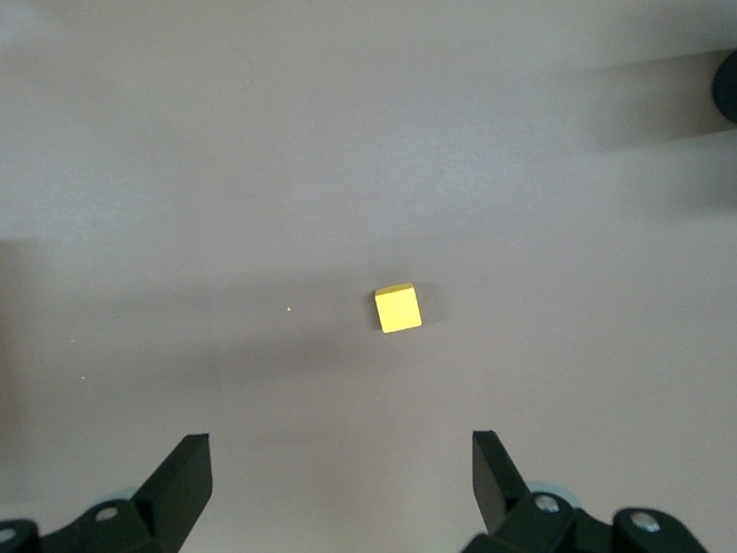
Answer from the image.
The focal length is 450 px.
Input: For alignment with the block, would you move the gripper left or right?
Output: Right, as far as I can tell.
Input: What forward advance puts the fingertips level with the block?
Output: Something like 39.4 cm.
